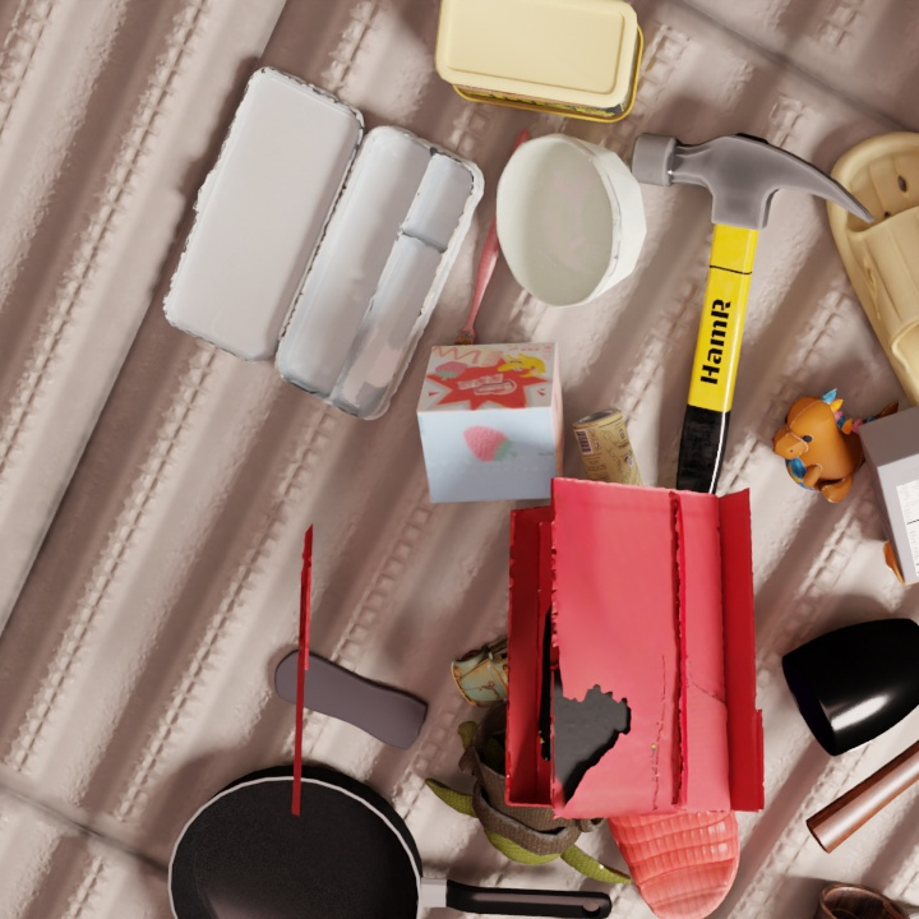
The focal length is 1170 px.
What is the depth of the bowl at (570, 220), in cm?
81.2
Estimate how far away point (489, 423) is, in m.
0.788
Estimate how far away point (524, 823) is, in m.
0.853
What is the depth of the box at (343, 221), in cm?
85.0
